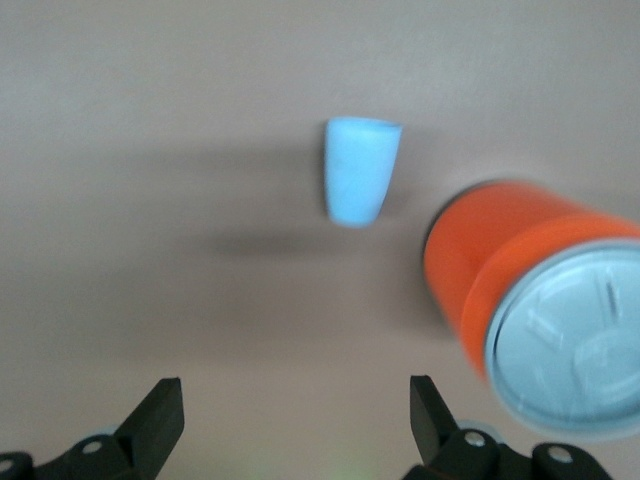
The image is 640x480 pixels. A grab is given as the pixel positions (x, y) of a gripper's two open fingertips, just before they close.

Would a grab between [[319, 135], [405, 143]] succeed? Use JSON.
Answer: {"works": true}

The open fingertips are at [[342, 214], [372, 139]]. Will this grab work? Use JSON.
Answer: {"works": false, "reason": "too_narrow"}

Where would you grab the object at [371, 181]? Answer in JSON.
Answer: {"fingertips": [[320, 176], [399, 168]]}

